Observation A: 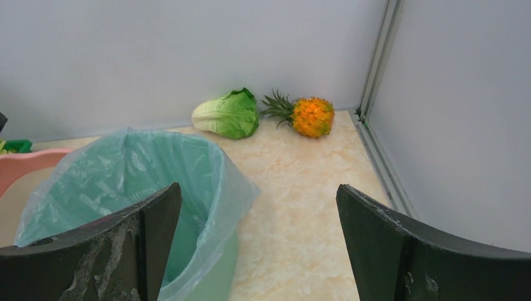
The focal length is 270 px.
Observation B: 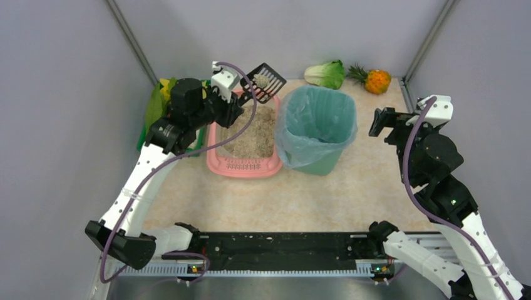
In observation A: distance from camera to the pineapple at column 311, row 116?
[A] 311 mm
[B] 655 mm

B

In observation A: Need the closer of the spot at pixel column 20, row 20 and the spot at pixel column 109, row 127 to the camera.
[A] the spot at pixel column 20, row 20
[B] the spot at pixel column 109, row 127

A

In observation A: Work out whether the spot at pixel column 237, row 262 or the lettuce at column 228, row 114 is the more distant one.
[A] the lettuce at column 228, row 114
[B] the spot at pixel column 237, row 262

A

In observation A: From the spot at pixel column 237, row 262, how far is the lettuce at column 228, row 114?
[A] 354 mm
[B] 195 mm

A

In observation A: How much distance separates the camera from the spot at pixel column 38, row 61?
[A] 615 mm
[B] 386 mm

A

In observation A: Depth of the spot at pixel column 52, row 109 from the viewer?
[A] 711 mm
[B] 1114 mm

A

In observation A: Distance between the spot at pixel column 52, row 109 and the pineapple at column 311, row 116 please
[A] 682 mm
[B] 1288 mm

A

